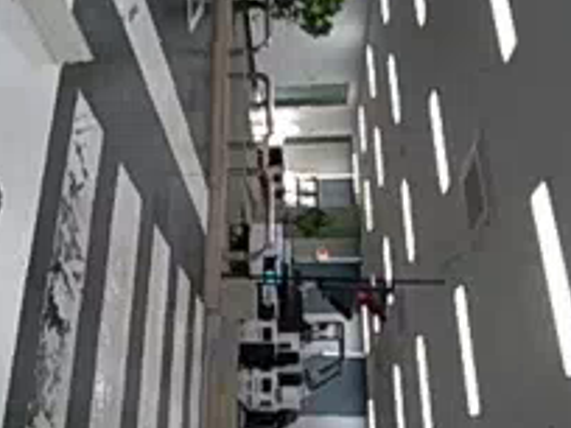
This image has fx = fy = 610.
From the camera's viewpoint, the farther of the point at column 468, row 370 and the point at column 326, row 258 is the point at column 326, row 258.
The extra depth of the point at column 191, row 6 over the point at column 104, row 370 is two hundred ninety-five centimetres.
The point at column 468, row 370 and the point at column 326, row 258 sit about seven hundred fifty centimetres from each other.
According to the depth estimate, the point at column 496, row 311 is five hundred fifty-five centimetres from the camera.
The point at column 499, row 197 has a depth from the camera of five hundred forty-three centimetres.
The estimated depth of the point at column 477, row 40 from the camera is five hundred ninety centimetres.
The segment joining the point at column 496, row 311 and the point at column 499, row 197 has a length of ninety-eight centimetres.
